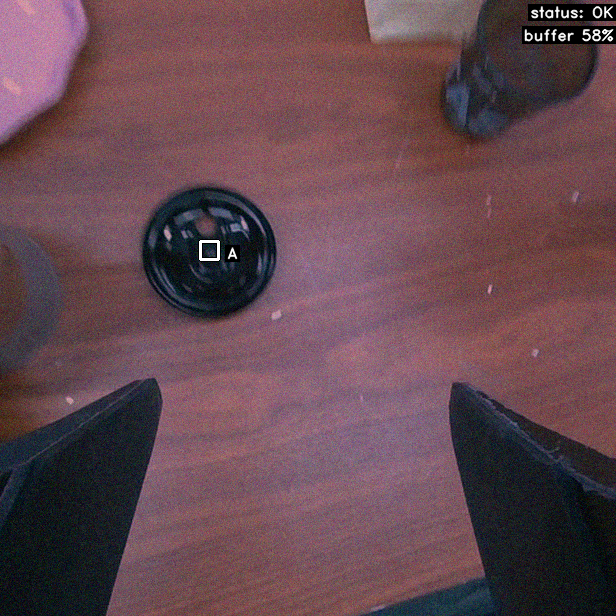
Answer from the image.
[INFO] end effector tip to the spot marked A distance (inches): 9.0
